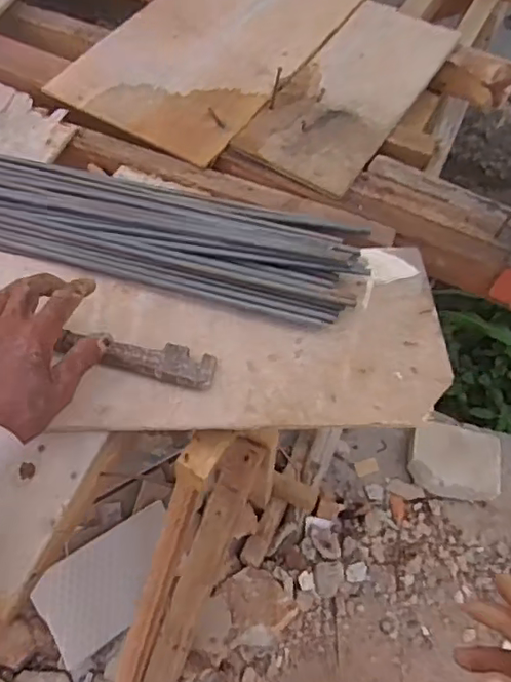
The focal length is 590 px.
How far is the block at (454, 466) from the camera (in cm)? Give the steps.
Edges: (407, 461), (501, 461)
True size ≈ 23.2 cm
Apparent size = 501 - 407 = 94 px
Distance from the camera = focal length · true size / apparent size = 590 · 23.2 / 94 = 145.6 cm
